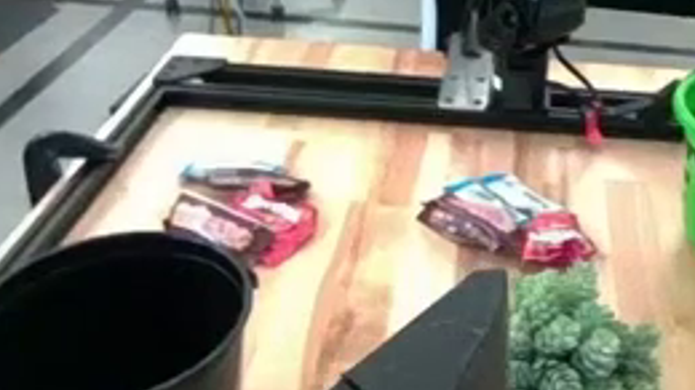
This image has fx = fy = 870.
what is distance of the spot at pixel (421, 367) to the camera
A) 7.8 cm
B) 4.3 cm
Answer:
A
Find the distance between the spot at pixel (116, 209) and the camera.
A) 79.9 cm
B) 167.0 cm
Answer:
A
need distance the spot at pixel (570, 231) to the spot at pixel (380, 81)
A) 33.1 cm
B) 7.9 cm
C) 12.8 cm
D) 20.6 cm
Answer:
A
